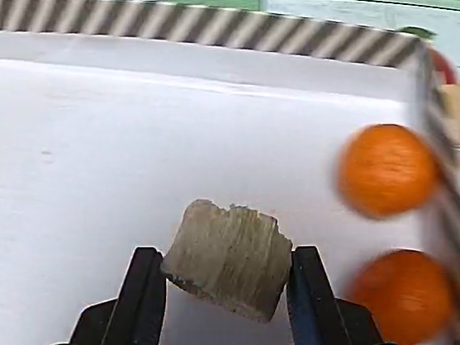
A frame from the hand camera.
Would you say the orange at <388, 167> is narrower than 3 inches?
Yes.
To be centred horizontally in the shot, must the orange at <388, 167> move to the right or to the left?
Left.
